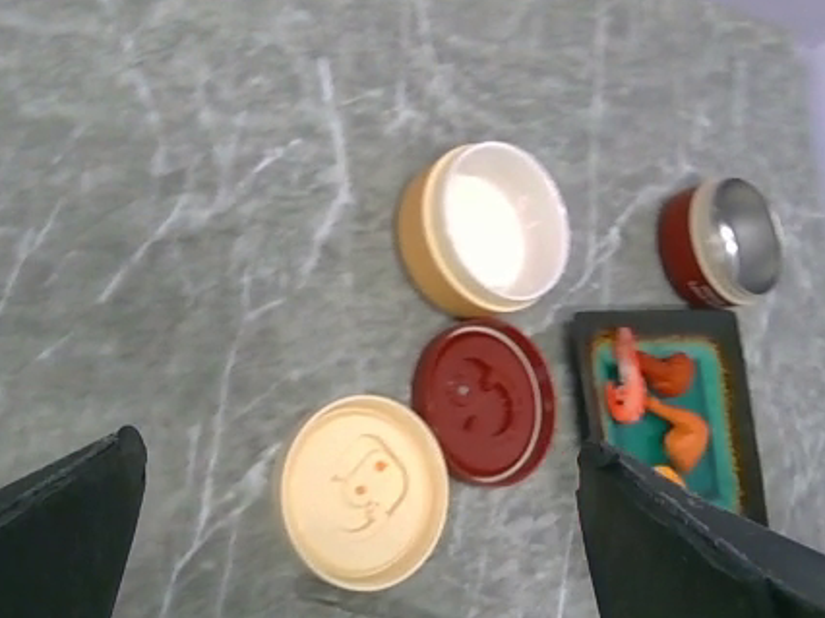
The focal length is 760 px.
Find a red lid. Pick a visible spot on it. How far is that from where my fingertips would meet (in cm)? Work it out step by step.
Where the fingertips would meet: pixel (358, 453), depth ≈ 14.9 cm
Red lid: pixel (483, 392), depth ≈ 53.7 cm
Ahead = object depth - fingertip depth = 53.7 - 14.9 = 38.8 cm
Right of the fingertips ≈ 7.3 cm
Down from the fingertips ≈ 0.3 cm
Total distance = sqrt(ahead^2 + right^2 + down^2) = sqrt(38.8^2 + 7.3^2 + 0.3^2) = 39.5 cm
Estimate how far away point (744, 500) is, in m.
0.661
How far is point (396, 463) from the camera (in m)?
0.488
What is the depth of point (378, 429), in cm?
48.1
